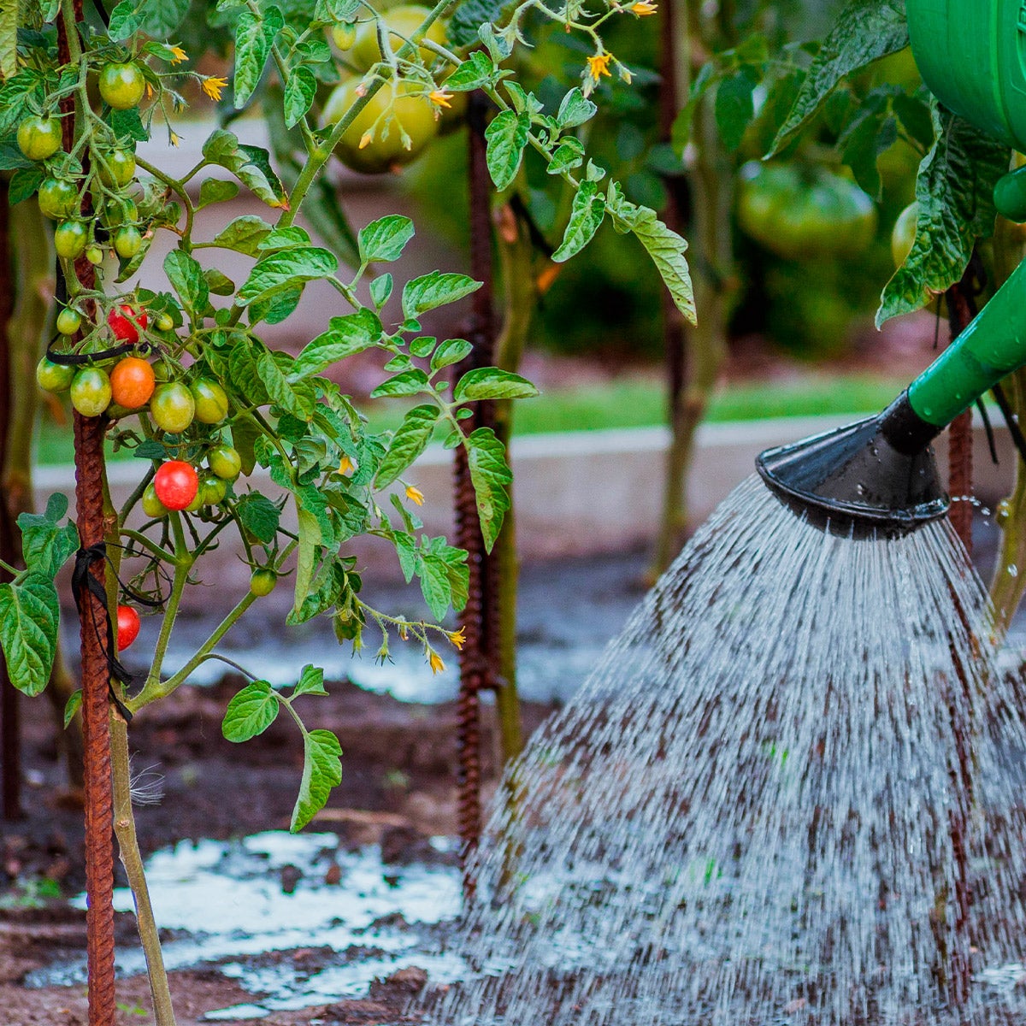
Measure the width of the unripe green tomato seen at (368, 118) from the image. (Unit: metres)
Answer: 0.091
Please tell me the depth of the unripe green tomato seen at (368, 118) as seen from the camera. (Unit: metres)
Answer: 1.526
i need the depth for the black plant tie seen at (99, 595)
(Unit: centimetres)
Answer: 118.1
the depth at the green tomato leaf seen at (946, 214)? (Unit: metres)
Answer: 1.302
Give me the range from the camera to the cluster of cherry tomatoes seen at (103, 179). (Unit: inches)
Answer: 45.5
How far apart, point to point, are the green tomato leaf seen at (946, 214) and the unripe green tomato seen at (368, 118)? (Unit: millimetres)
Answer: 477
